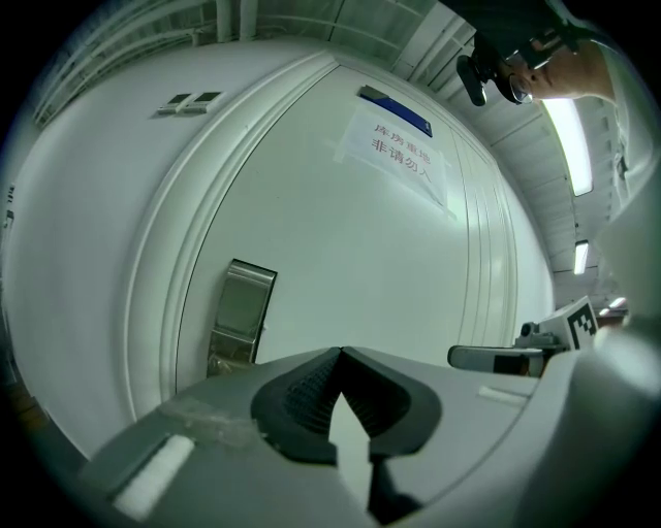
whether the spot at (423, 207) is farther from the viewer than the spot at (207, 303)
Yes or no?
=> yes
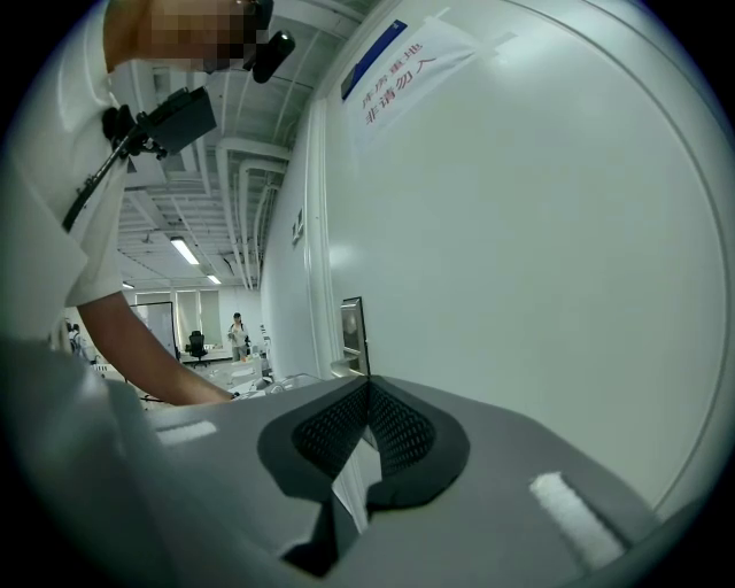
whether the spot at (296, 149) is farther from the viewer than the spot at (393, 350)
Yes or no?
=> yes
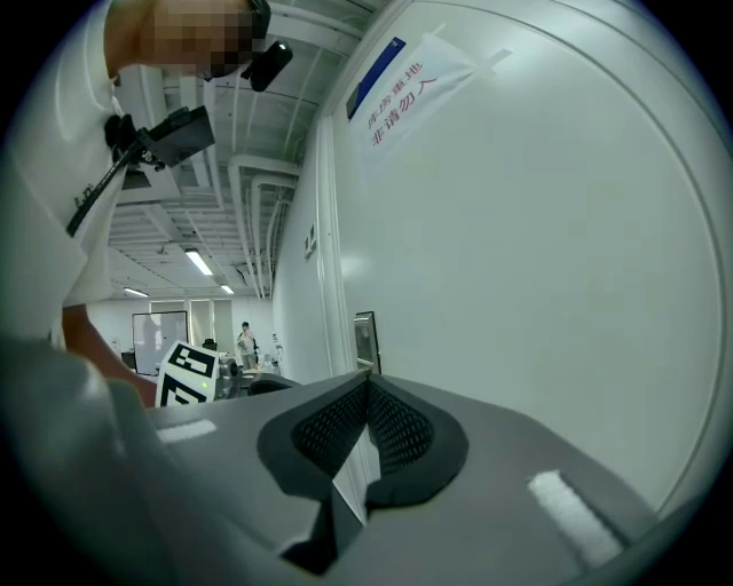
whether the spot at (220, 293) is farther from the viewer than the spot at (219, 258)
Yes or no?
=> yes
